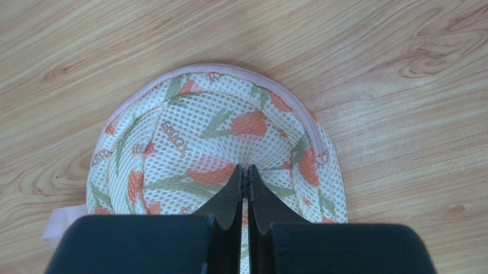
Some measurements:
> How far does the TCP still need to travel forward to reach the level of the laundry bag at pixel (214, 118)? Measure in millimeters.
25 mm
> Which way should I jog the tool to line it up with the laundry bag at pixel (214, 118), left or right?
Left
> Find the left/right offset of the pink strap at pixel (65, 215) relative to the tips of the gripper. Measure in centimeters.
Left by 14 cm
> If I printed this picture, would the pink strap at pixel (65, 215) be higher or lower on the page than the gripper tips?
Lower
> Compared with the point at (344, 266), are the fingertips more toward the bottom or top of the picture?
Top
